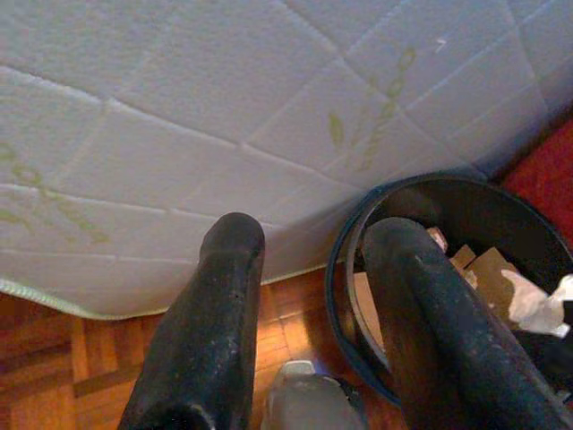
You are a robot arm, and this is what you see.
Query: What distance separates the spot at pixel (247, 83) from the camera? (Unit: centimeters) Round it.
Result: ~24 centimeters
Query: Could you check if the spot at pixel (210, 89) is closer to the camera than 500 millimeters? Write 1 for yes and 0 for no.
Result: 1
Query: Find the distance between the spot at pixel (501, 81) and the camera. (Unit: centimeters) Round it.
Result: ~34 centimeters
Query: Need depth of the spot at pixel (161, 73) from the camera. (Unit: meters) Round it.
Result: ~0.22 meters
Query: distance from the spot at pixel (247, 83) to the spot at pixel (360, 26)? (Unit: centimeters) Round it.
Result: ~8 centimeters
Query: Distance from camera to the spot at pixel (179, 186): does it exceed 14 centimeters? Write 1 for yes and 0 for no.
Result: 1
